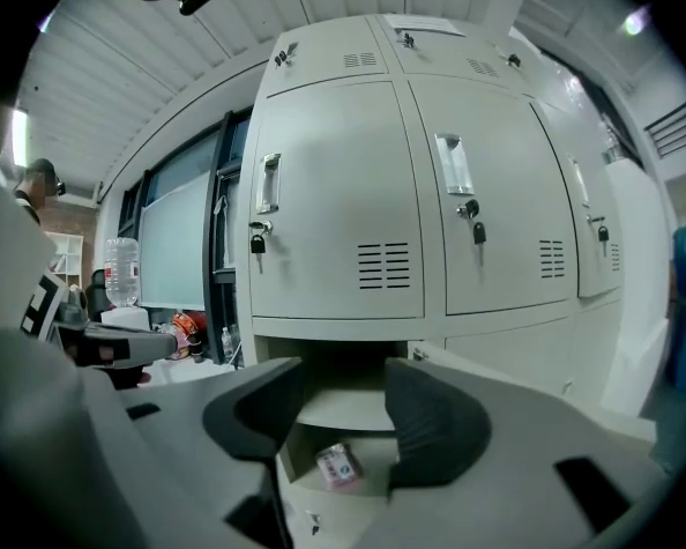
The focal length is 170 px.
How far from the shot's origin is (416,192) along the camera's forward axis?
0.22 m

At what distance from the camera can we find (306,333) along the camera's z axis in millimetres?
243

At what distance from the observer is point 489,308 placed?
0.20 m

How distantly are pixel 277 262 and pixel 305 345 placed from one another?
0.38 m

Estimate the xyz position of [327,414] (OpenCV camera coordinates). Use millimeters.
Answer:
(-33, 304, 319)

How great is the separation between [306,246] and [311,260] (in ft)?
0.07

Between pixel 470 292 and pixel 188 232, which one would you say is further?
pixel 188 232

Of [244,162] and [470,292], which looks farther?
[244,162]

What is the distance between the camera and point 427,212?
213 millimetres

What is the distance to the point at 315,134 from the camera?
23.9cm

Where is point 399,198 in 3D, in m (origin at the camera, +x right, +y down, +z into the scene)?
(0.076, -0.104, 0.220)

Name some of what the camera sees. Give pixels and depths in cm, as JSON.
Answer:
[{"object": "open bottom locker", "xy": [337, 375], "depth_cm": 48.2}]

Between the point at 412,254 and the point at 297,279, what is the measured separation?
0.533 feet

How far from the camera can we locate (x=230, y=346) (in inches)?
45.02

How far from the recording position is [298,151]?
0.24 metres

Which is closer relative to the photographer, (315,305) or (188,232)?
(315,305)

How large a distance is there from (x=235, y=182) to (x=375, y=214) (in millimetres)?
1448

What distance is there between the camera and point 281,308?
25.0 cm
